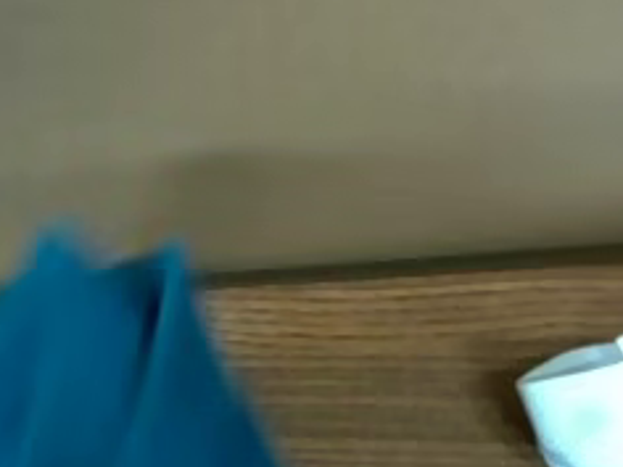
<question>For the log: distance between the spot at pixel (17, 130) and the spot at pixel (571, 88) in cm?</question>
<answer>10.4 cm</answer>
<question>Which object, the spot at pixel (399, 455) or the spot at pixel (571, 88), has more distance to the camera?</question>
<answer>the spot at pixel (399, 455)</answer>
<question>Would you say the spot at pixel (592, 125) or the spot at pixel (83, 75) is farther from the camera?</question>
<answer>the spot at pixel (592, 125)</answer>
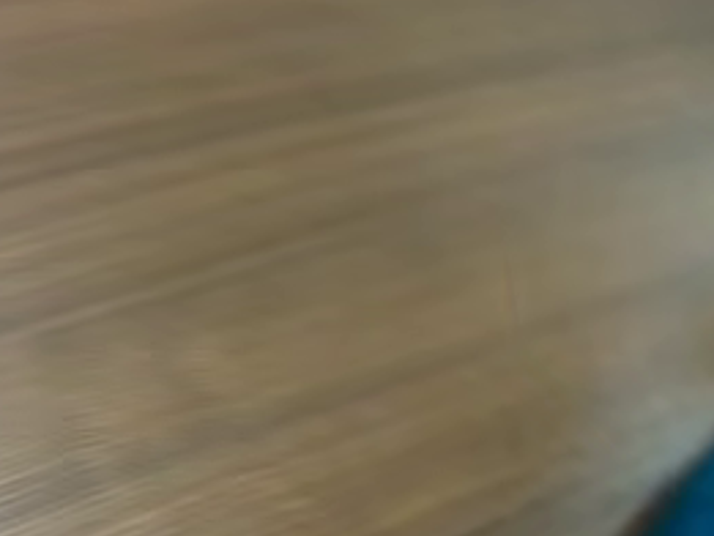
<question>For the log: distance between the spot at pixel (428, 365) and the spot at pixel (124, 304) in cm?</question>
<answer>9.7 cm</answer>
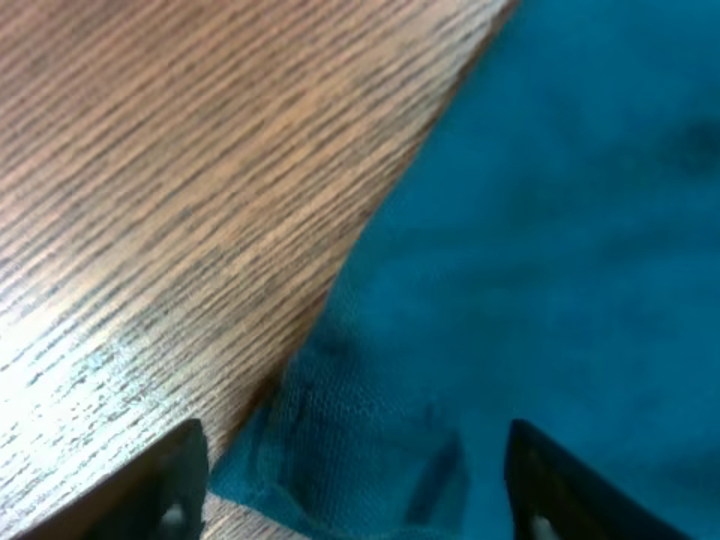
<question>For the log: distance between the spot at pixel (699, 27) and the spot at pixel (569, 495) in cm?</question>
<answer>11.5 cm</answer>
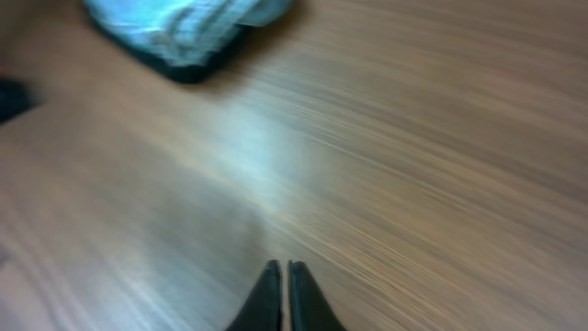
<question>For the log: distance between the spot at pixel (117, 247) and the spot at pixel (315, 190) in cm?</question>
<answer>25.1 cm</answer>
